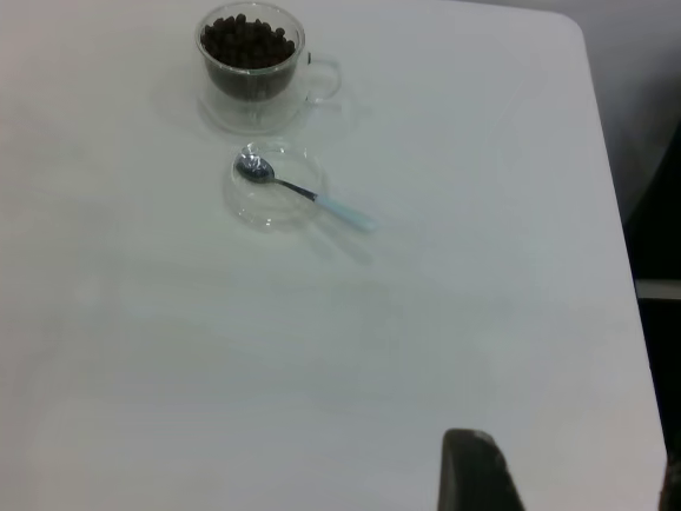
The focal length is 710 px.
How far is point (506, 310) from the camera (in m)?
0.543
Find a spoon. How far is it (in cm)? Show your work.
Position in the image: (252, 166)
Edges: (236, 159), (375, 229)
Apparent size = √((375 - 236)² + (229 - 159)²) = 156 px
Real size ≈ 13.0 cm
Depth = focal length · real size / apparent size = 710 · 13.0 / 156 = 59.2 cm
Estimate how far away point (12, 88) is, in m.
0.623
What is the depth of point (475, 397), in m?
0.503
